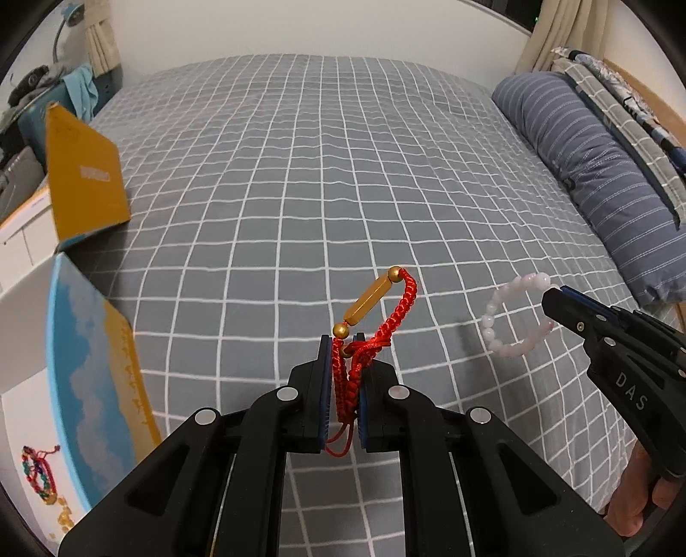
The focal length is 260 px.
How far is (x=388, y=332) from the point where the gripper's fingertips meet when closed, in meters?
0.04

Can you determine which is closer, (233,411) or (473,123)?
(233,411)

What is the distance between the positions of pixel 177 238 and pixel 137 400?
0.18 meters

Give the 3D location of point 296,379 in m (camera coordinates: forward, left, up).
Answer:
(0.084, 0.015, -0.033)

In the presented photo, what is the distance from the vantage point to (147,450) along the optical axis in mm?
119

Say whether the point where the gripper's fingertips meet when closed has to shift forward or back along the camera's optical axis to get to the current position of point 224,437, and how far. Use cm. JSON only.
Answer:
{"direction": "back", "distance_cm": 7.3}

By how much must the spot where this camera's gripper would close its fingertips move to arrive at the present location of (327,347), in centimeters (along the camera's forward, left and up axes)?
(-2.5, 0.5, 0.8)

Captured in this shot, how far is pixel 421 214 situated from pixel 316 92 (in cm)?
48.6

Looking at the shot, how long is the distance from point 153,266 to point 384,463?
288 mm

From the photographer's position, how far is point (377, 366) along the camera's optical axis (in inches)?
3.59

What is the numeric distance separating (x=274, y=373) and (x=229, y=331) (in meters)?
0.05

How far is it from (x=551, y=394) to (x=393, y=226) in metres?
0.27

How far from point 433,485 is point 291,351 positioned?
177mm

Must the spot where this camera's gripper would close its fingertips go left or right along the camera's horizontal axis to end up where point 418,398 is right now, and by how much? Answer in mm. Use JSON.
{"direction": "right", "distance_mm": 23}

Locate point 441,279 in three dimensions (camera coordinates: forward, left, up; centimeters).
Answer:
(26.7, -10.8, 0.2)

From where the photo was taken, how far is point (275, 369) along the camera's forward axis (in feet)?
0.64

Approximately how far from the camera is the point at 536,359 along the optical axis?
8.63 inches

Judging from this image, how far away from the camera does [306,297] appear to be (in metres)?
0.24

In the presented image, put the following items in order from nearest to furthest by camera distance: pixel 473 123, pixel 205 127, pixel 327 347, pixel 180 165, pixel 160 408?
pixel 327 347
pixel 160 408
pixel 180 165
pixel 205 127
pixel 473 123

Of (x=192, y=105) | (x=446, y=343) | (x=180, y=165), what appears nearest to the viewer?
(x=446, y=343)

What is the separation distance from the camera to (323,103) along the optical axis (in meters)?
0.52

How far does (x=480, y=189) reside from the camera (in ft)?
1.31

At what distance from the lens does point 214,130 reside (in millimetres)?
420

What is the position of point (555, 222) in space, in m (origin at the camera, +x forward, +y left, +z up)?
(0.385, -0.426, 0.116)

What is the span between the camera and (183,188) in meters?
0.31

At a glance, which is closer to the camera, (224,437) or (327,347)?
(224,437)
